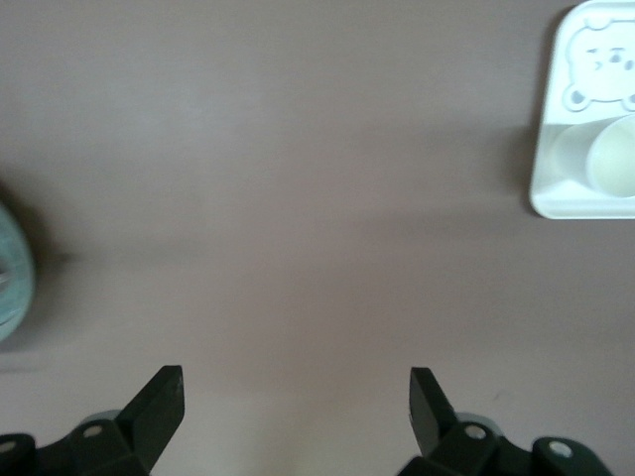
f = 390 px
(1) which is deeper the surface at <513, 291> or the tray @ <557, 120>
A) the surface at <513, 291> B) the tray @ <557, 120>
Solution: A
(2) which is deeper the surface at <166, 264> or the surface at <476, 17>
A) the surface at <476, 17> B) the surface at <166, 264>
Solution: B
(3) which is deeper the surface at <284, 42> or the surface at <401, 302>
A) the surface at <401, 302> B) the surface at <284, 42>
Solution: A
